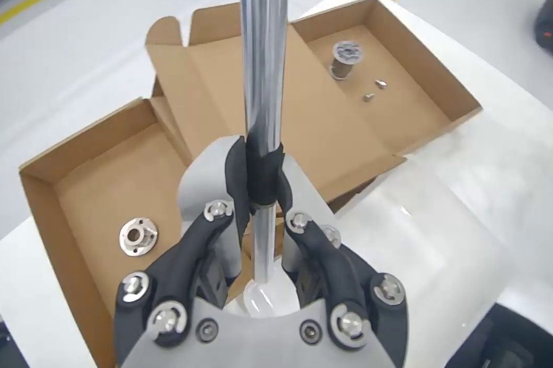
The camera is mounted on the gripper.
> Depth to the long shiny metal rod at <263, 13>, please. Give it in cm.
8.6 cm
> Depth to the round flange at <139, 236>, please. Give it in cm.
38.2 cm
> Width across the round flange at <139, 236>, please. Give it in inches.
2.3 in
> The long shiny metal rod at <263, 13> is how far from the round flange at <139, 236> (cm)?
38.4 cm
